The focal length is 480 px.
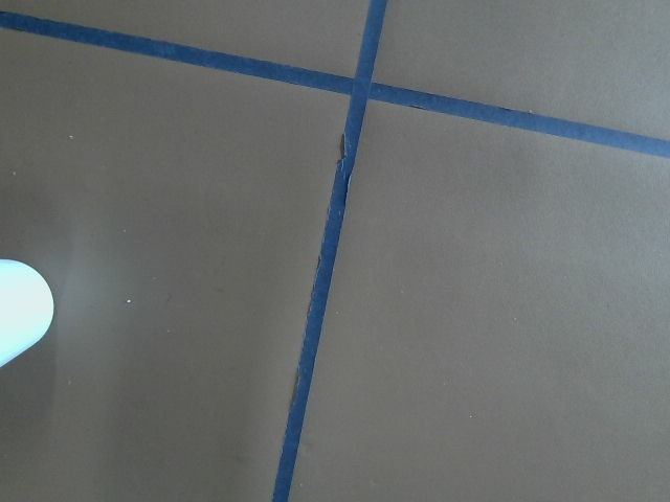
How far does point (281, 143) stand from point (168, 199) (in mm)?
78

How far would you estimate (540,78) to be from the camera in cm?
29.3

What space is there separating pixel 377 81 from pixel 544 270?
0.156 metres

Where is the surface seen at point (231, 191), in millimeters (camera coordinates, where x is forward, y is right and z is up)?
(297, -64, 35)

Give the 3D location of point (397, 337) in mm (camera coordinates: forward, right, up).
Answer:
(304, 39, -55)

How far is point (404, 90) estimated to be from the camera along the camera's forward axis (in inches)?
11.55

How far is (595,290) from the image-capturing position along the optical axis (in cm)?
30.2

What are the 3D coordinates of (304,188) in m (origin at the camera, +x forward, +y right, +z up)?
(0.297, -0.019, 0.037)

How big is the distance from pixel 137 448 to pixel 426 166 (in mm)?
255

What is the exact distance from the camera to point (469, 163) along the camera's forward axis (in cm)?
29.7

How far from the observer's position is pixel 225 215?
0.298 meters

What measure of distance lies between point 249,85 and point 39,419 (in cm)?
25.0

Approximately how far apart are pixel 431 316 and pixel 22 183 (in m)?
0.266

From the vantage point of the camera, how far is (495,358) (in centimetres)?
30.5

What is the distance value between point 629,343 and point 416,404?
0.140 metres

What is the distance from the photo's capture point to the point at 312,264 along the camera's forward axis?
0.986 ft

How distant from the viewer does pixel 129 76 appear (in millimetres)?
292

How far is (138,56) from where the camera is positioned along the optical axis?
292 millimetres
